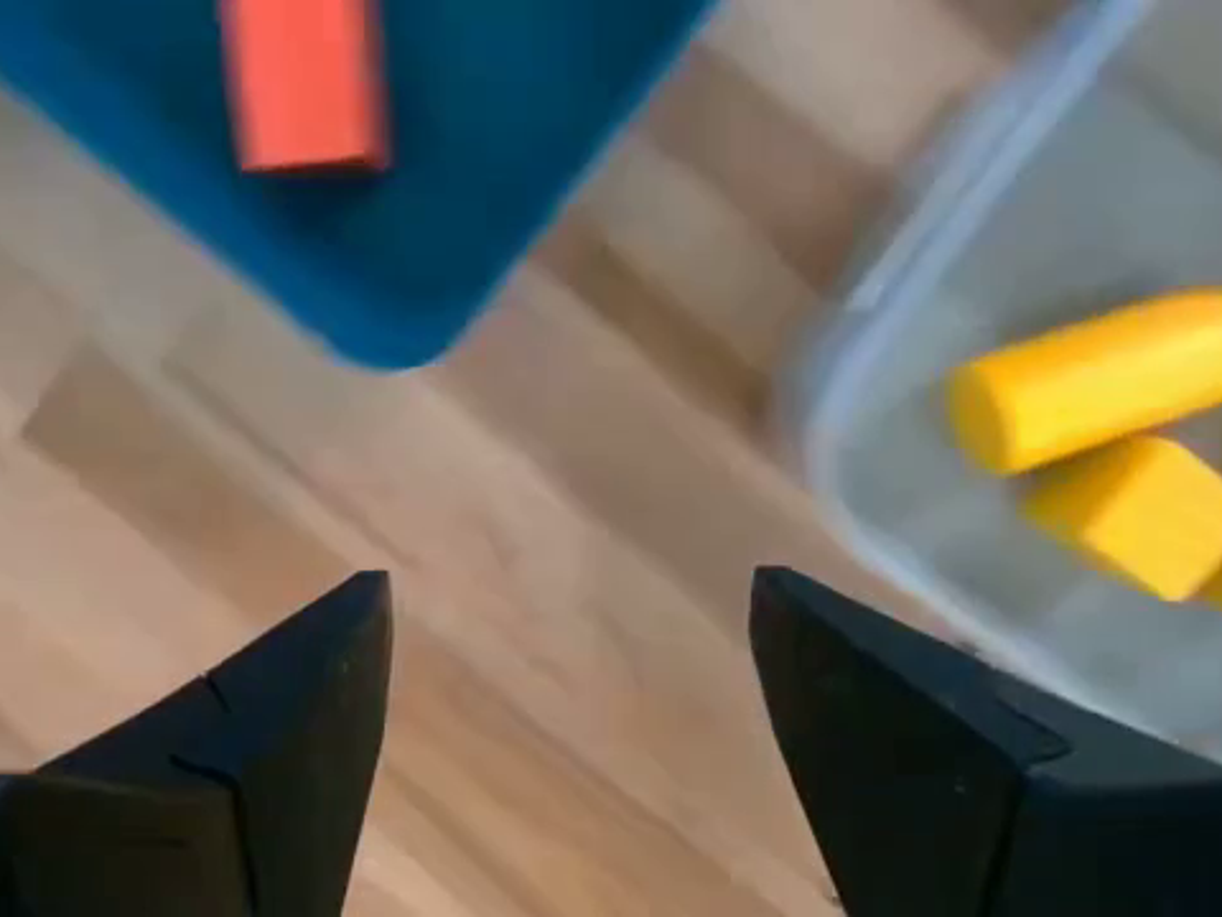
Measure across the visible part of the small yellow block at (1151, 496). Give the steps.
Actual size ≈ 3.3 cm
Edge pixels: (1106, 566), (1183, 450)
Apparent size = sqrt((1183 - 1106)^2 + (566 - 450)^2) = 139 px
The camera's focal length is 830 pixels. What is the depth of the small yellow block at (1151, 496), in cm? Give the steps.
Distance = focal length * actual size / apparent size = 830 * 3.3 / 139 = 19.7 cm
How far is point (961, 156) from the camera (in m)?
0.21
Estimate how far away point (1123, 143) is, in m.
0.21
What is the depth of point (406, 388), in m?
0.24
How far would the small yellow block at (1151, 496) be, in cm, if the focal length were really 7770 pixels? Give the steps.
Distance = focal length * actual size / apparent size = 7770 * 3.3 / 139 = 184.5 cm
